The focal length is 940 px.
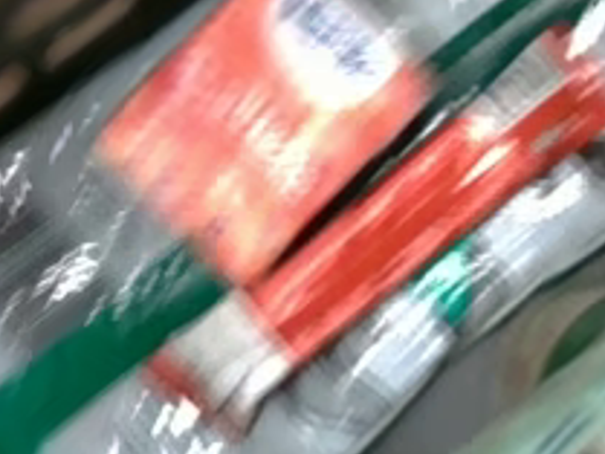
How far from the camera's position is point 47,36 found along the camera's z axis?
0.25 meters

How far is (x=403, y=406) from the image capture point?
0.878 feet

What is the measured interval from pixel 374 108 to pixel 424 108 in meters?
0.02

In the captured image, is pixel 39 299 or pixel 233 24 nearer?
pixel 233 24

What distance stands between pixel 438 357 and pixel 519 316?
31 mm

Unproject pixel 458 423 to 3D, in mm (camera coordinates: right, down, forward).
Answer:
(47, 59, 278)

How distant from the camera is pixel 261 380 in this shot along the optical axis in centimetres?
25.7

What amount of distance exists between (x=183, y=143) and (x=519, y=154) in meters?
0.09

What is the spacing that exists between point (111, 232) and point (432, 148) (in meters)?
0.09

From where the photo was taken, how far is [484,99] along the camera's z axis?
0.26 meters

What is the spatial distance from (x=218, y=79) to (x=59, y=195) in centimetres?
5.6

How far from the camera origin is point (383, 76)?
250 mm

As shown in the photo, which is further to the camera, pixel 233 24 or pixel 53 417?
pixel 53 417

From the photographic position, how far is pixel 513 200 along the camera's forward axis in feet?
0.86

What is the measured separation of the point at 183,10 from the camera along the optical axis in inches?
10.81

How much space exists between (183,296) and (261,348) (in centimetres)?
2.6

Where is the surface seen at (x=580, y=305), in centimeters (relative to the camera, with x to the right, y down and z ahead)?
(8.5, 2.4, 27.7)

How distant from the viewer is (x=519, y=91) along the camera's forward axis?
0.863ft

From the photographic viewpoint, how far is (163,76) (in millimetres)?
247

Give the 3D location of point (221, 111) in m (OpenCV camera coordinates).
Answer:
(-0.019, -0.029, 0.247)
